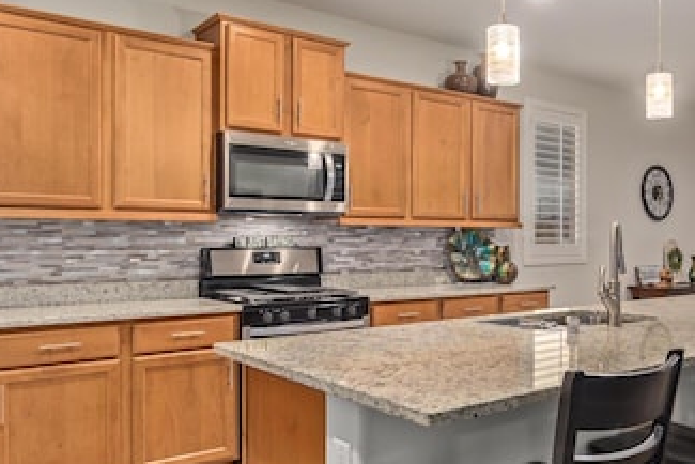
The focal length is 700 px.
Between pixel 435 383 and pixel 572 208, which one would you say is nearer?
pixel 435 383

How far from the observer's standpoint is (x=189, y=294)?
4.04m

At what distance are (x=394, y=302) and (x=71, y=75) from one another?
78.1 inches

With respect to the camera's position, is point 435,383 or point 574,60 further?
point 574,60

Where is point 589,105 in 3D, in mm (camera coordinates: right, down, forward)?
(2148, -1123, 5901)

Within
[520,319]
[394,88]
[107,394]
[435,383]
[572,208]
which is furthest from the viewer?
[572,208]

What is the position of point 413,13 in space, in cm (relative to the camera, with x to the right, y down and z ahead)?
(43, -137, 436)

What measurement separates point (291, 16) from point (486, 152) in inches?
62.7

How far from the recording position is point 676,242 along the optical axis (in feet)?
22.1

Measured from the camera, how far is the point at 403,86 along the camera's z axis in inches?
177

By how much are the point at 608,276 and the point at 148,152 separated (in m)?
2.29

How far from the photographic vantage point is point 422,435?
1.74 m

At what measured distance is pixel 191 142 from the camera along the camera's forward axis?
3.76 meters

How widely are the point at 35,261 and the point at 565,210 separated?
12.9 feet

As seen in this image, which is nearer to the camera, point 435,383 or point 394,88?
point 435,383

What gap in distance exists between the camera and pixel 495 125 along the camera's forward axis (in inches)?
193

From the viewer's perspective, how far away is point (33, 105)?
3.40m

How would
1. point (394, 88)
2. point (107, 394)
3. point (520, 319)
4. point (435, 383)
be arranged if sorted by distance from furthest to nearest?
point (394, 88), point (107, 394), point (520, 319), point (435, 383)

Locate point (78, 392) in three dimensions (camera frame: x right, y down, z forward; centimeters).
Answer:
(-111, 68, 322)

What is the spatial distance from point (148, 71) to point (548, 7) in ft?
7.37

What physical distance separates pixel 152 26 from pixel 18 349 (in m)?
1.79

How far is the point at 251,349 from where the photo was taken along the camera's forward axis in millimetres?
2054

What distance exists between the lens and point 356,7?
170 inches
